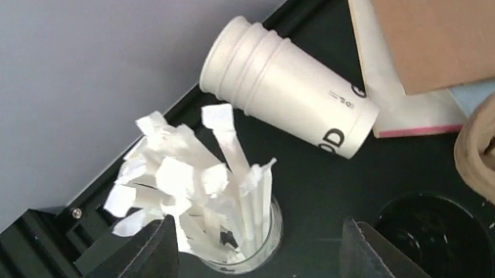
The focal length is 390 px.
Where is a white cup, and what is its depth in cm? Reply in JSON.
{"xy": [254, 70], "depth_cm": 34.8}
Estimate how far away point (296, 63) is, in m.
0.35
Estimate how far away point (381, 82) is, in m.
0.41
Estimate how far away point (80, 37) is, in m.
0.30
